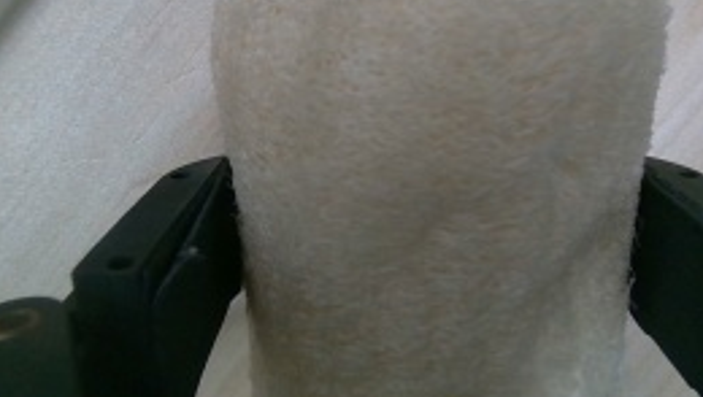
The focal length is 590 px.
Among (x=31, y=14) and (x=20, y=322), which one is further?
(x=31, y=14)

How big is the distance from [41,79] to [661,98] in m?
0.14

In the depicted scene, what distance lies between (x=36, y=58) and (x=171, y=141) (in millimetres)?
29

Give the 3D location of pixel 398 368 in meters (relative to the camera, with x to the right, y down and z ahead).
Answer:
(0.006, 0.020, 0.070)

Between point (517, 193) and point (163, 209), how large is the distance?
0.05 m

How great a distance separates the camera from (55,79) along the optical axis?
4.49 inches

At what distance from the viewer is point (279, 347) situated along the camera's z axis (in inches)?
2.94

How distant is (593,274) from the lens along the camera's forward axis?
6.9 cm

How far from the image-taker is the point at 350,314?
0.07 metres

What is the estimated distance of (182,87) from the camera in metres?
0.12

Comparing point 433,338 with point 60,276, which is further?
point 60,276

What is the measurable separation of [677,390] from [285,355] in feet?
0.43

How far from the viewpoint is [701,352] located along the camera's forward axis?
0.07 m

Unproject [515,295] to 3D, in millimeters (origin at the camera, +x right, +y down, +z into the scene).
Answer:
(18, 11, 66)

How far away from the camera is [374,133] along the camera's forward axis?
0.06 meters

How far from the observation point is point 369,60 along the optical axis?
0.191 feet

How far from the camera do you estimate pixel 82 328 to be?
0.07m

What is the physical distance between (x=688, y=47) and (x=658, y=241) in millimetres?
83

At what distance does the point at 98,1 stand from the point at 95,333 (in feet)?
0.24

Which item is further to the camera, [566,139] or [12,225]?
[12,225]

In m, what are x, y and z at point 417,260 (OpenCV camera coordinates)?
(0.007, 0.007, 0.065)
